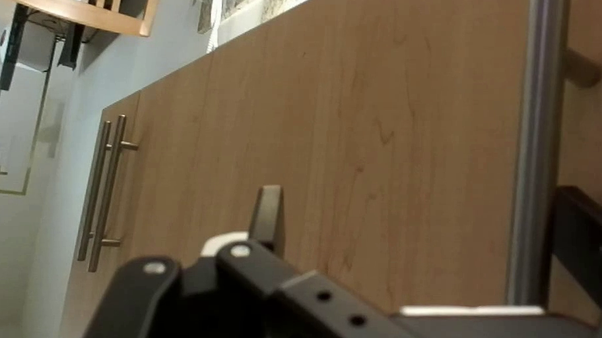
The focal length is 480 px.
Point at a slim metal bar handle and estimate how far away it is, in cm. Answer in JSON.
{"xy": [85, 228], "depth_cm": 71.0}
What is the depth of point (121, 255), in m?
0.610
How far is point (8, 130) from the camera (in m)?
3.695
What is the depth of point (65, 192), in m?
3.330
